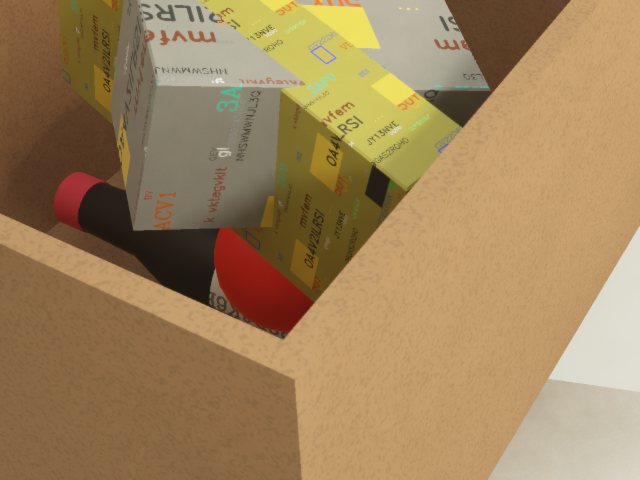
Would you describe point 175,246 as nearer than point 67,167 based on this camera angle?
Yes

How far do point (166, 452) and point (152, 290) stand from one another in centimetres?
6.4

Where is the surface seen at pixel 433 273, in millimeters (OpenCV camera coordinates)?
(34, 10, 337)

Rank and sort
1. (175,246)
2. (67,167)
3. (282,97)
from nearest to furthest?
(282,97) → (175,246) → (67,167)

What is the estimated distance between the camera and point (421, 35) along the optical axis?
0.41 meters

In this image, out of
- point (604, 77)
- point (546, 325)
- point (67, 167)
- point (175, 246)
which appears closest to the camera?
point (604, 77)

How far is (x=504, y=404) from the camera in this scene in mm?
486

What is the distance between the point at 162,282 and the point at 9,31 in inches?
5.82

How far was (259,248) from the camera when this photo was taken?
1.448 feet

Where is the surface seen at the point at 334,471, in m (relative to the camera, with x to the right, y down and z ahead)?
(0.004, 0.067, 0.321)

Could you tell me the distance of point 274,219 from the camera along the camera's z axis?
0.42 metres

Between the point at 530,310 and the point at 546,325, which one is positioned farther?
the point at 546,325

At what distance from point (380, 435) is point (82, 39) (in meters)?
0.21

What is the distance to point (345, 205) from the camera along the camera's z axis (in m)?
0.38

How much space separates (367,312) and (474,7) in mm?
400

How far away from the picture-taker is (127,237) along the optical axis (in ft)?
1.91

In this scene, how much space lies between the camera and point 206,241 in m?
0.55

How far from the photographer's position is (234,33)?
385 mm

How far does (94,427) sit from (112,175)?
0.34m

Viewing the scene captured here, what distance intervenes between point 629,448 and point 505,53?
10.16 inches

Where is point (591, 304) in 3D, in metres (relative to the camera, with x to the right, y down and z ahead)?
(0.143, 0.034, 0.586)

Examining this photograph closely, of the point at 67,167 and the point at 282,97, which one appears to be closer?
the point at 282,97

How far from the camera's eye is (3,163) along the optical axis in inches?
23.15
